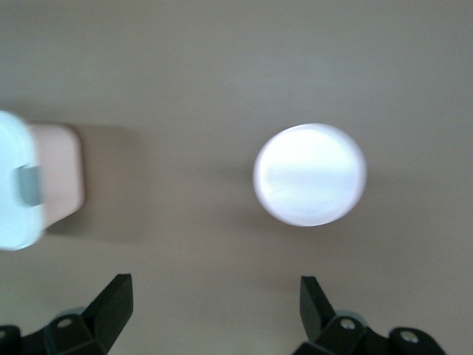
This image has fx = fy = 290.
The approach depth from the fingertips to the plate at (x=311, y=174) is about 36 cm.
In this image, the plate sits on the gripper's right.
